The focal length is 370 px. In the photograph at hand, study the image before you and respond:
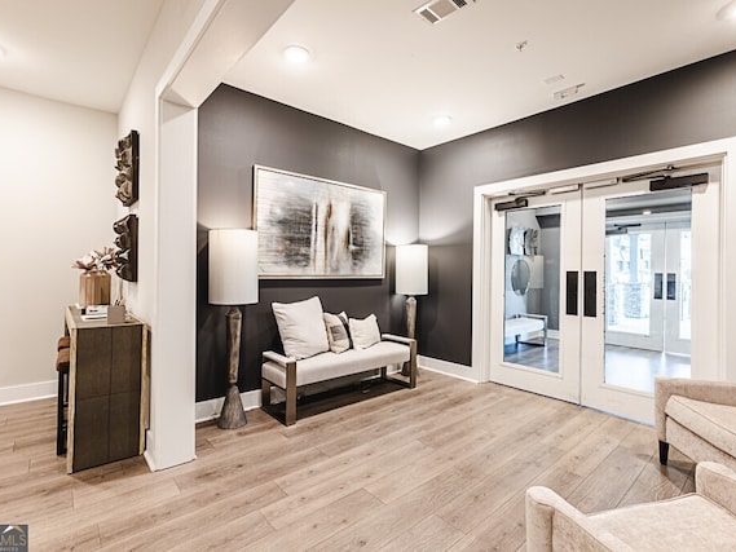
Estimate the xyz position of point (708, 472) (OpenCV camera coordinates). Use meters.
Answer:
(1.23, 0.71, 1.38)

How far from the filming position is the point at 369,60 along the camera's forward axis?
2888mm

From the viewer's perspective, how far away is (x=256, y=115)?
3.43 meters

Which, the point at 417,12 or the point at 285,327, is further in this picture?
the point at 285,327

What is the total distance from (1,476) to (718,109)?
5.39 metres

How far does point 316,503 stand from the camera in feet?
6.63

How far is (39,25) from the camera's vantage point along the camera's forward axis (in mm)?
2461

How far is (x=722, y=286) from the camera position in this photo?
2.82 meters

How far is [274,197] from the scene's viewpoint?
3.52 m

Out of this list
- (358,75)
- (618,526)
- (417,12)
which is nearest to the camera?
(618,526)

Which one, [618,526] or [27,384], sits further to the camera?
[27,384]

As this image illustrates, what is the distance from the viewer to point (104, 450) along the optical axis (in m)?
2.32

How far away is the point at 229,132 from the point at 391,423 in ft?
9.44

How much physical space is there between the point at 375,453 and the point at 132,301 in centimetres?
226

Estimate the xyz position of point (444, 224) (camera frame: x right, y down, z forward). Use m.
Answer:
(0.95, -0.64, 4.67)

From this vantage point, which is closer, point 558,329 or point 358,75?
point 358,75

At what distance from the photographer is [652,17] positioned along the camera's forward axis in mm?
2402

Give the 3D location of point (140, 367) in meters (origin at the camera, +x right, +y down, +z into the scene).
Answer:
(-1.51, 0.61, 2.44)

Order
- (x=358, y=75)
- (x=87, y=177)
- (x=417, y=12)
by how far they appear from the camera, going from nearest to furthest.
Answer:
(x=417, y=12), (x=358, y=75), (x=87, y=177)

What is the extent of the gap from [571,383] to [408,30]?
3413 millimetres

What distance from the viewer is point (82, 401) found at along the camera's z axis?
2243 mm

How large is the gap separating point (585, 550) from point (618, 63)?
335 centimetres

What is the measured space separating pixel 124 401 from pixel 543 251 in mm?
3937
